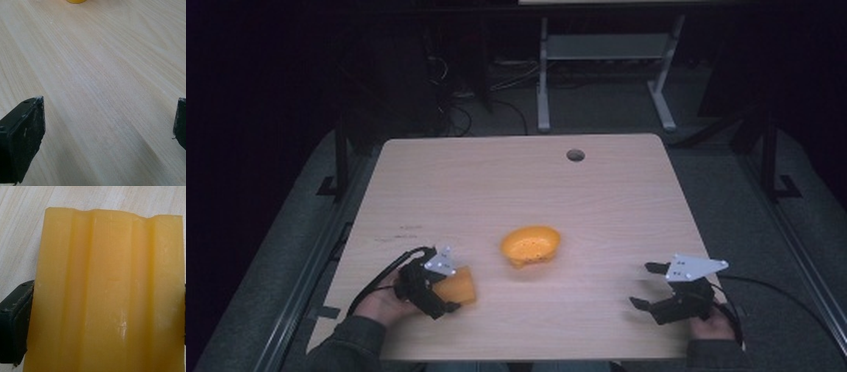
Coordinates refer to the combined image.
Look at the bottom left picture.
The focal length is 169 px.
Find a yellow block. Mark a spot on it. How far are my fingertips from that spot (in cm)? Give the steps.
Where the fingertips would meet: at (101, 290), depth: about 11.4 cm
Yellow block: at (109, 298), depth: about 6.8 cm
Forward = object depth - fingertip depth = 6.8 - 11.4 = -4.6 cm
Right of the fingertips: about -0.1 cm
Down from the fingertips: about 0.0 cm
Distance = sqrt(forward^2 + right^2 + down^2) = sqrt((-4.6)^2 + (-0.1)^2 + 0.0^2) = 4.6 cm
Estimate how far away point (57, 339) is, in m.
0.068
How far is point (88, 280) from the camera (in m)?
0.069
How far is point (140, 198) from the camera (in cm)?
12.0
